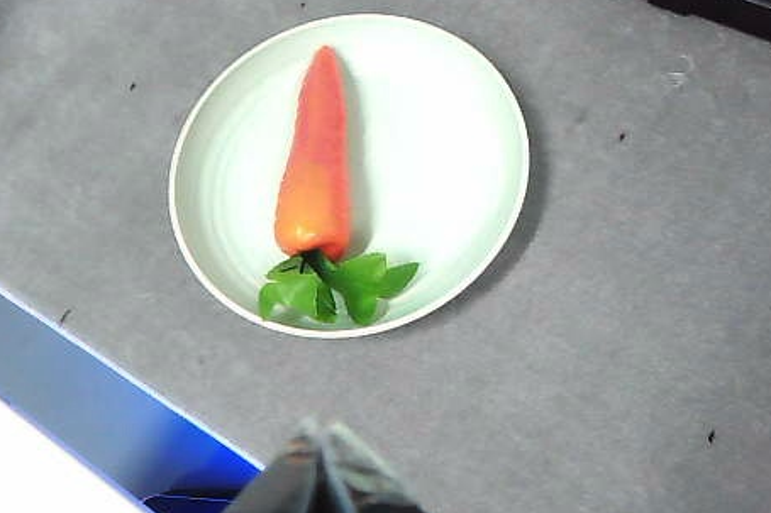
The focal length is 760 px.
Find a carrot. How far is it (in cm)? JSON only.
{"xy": [314, 195], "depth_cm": 39.3}
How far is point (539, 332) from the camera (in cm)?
38.8
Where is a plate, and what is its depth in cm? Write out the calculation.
Location: (438, 131)
Edge pixels: (170, 176), (527, 176)
Apparent size = 527 - 170 = 357 px
True size ≈ 19.4 cm
Distance from the camera = focal length · true size / apparent size = 760 · 19.4 / 357 = 41.3 cm
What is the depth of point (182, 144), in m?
0.434
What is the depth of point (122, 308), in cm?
43.7
